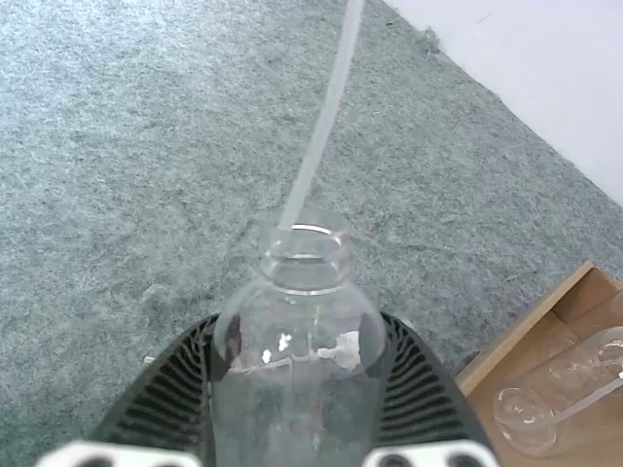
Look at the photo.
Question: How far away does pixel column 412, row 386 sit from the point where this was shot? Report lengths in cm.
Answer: 9.5 cm

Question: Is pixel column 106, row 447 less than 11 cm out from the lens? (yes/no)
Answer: yes

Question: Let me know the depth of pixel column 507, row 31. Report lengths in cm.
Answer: 41.2 cm

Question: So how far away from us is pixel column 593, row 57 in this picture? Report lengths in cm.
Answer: 37.0 cm

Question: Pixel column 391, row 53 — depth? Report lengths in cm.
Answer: 42.1 cm

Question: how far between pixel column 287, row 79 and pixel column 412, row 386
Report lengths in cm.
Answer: 31.4 cm

